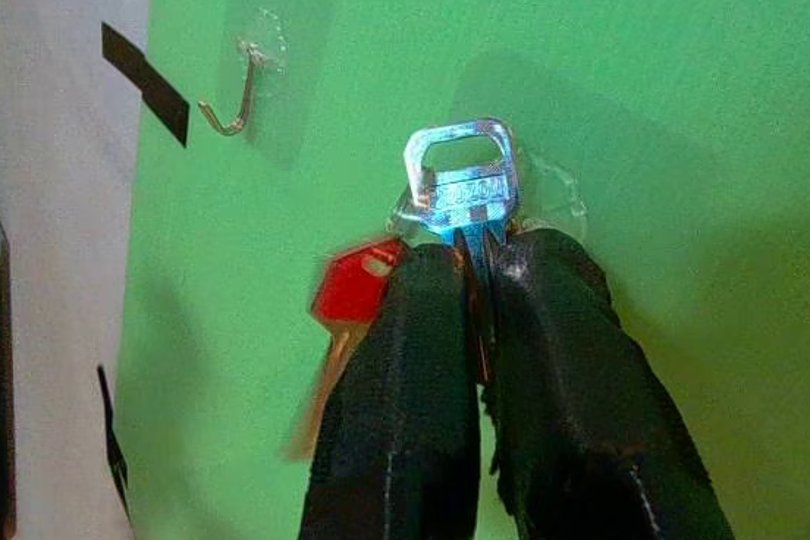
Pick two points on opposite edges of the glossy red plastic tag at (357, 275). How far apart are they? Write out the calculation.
Actual span: about 1.8 cm
Edges: (336, 326), (372, 243)
Apparent span = sqrt((372 - 336)^2 + (326 - 243)^2) = 90 px
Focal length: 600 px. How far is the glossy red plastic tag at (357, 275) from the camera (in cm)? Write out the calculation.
Depth = focal length * actual span / apparent span = 600 * 1.8 / 90 = 12.0 cm
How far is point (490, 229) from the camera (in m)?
0.107
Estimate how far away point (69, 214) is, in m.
0.364
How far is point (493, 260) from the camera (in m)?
0.102
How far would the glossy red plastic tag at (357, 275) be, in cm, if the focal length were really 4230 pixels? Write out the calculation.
Depth = focal length * actual span / apparent span = 4230 * 1.8 / 90 = 84.6 cm
